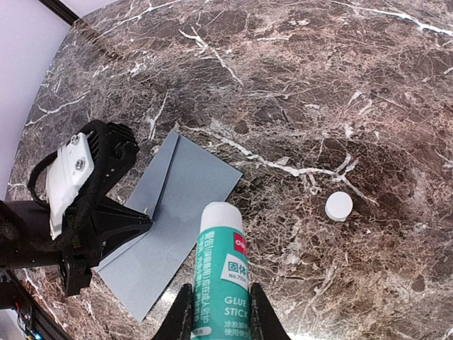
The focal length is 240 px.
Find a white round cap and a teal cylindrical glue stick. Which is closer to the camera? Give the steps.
White round cap: pixel (338, 205), depth ≈ 18.8 cm
Teal cylindrical glue stick: pixel (222, 306), depth ≈ 7.5 cm
Compare the depths: 7.5 < 18.8
Answer: teal cylindrical glue stick
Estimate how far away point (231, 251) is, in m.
0.10
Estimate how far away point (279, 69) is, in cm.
26.3
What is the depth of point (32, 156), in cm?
43.2
